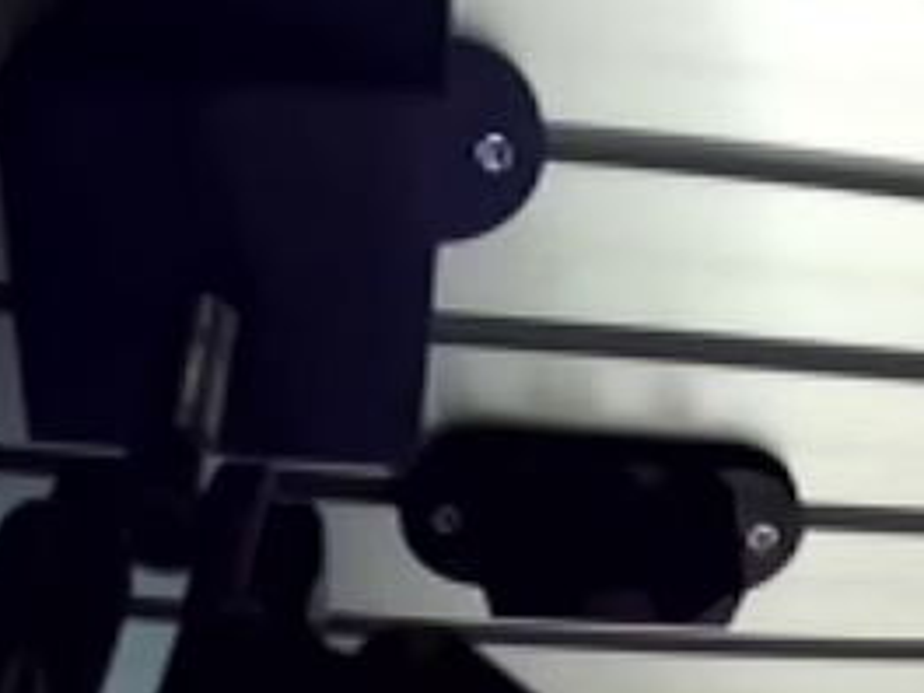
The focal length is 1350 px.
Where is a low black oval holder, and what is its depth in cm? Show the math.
Position in the image: (596, 526)
Opposite edges: (402, 512), (803, 538)
Apparent span = sqrt((803 - 402)**2 + (538 - 512)**2) = 402 px
Real span ~ 10.5 cm
Distance = focal length * real span / apparent span = 1350 * 10.5 / 402 = 35.3 cm
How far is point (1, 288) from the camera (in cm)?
31.6
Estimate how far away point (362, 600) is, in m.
0.366
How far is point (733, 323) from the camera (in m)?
0.311
